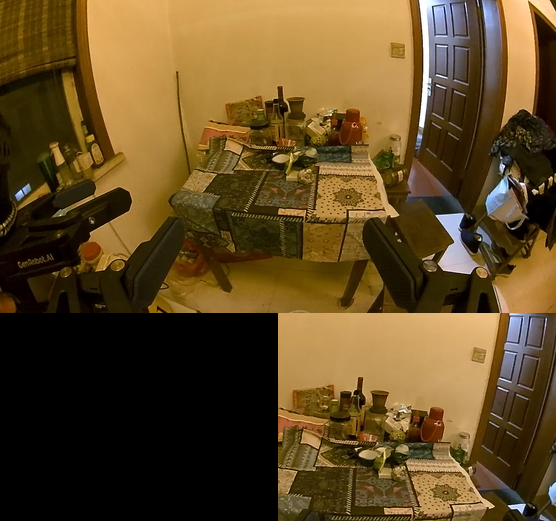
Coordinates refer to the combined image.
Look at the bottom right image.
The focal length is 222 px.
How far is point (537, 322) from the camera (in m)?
1.530
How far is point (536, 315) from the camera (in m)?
1.524
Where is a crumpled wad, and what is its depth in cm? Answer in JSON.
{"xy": [398, 472], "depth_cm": 74.0}
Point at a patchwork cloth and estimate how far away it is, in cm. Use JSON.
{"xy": [374, 505], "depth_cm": 62.4}
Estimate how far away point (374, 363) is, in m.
1.089
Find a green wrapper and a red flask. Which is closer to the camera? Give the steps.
Green wrapper: pixel (381, 459), depth ≈ 75.6 cm
Red flask: pixel (434, 429), depth ≈ 95.7 cm
Comparison: 75.6 < 95.7
Closer to the camera: green wrapper
